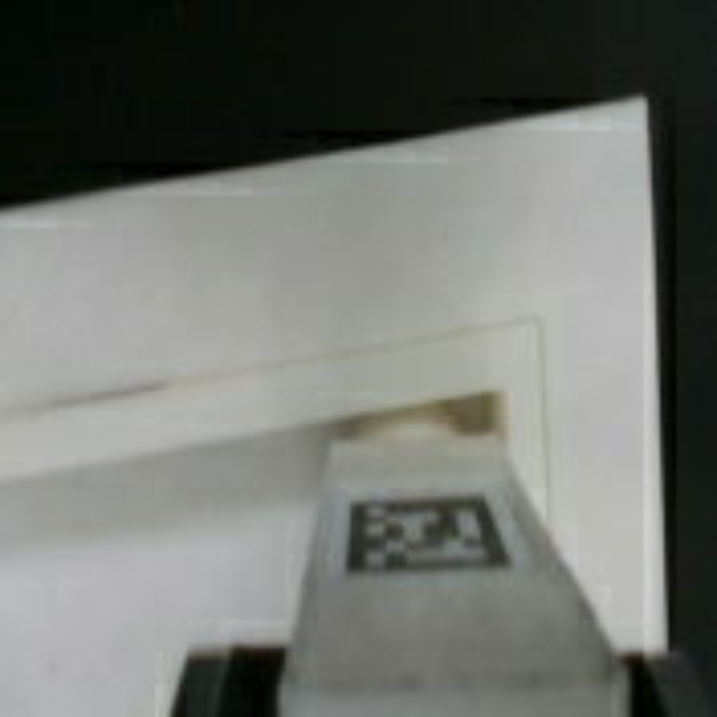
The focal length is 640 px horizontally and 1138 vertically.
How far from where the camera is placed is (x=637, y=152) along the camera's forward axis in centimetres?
11.1

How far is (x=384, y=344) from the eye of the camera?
11.6 cm

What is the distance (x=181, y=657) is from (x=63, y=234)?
63 mm

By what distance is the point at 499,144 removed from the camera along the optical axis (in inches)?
4.40

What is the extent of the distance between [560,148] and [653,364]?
0.091 feet

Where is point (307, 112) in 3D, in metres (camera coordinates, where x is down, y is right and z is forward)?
(-0.030, -0.011, 0.141)

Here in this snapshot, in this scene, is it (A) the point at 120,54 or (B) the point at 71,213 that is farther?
(A) the point at 120,54

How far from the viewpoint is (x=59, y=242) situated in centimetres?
11.6

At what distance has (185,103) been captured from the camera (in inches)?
5.61

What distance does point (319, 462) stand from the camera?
0.478 feet

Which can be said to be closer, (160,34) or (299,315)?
(299,315)

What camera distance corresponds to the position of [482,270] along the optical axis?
4.48 inches

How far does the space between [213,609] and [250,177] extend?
0.208ft

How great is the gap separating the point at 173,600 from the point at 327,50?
0.256ft

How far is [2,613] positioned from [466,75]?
0.411 ft

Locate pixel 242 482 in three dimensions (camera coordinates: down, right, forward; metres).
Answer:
(0.016, -0.026, 0.147)

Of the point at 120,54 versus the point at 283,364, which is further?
the point at 120,54

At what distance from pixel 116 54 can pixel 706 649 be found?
0.502ft

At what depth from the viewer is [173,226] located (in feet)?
0.378

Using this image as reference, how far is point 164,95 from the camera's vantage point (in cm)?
14.3

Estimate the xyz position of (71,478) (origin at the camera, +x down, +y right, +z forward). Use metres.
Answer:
(0.015, -0.064, 0.149)
